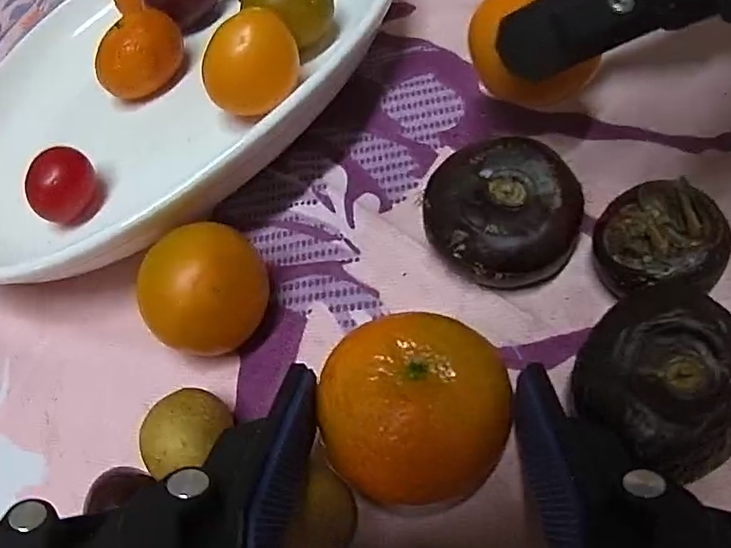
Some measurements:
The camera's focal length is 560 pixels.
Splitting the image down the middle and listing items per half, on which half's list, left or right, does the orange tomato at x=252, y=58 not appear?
right
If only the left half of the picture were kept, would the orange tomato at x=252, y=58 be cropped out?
no
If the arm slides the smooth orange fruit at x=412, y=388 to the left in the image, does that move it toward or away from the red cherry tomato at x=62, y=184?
toward
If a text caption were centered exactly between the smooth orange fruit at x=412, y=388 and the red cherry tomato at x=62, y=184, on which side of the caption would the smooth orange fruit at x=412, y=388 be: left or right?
right
